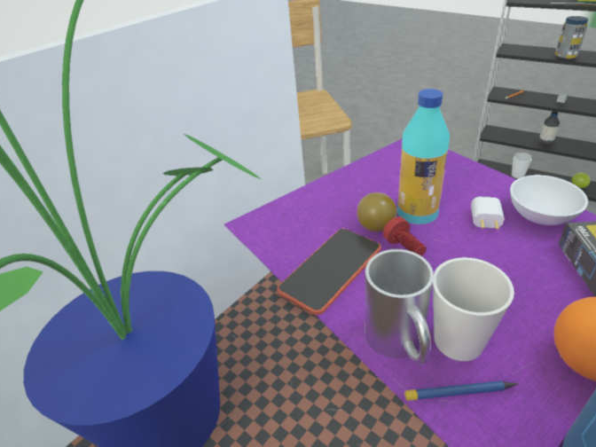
The camera depth at the bottle at column 423, row 160 is 55.2 cm.
In the comparison between the bowl at column 547, row 199 and point column 207, row 385, the closer to the camera is point column 207, row 385.
The distance from point column 96, row 122 to the bolt at column 402, row 236 is 42.1 cm.
The estimated depth of point column 335, row 181 from the camera is 72.5 cm.
The distance of the bowl at column 547, row 199 from the ball at column 376, row 211 is about 27.4 cm.
The ball at column 376, row 211 appears at a camera distance of 57.5 cm.
The photo places the bolt at column 402, row 236 at a depth of 56.3 cm.
Of point column 436, row 335 and point column 314, row 245, the more distant from the viewpoint is point column 314, row 245.
